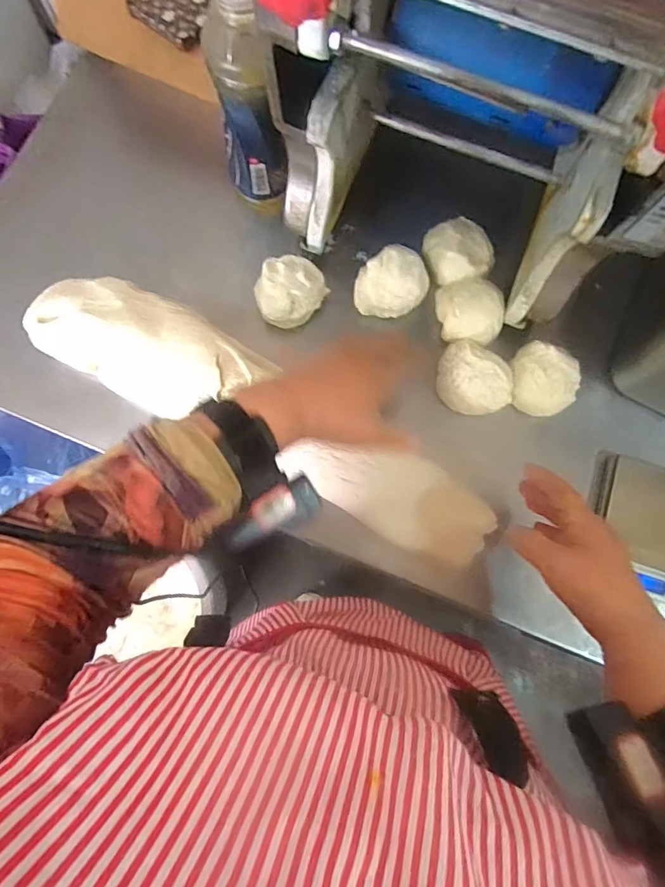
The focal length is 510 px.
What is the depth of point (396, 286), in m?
0.501
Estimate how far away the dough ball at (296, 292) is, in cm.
52.1
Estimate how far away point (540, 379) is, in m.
0.489
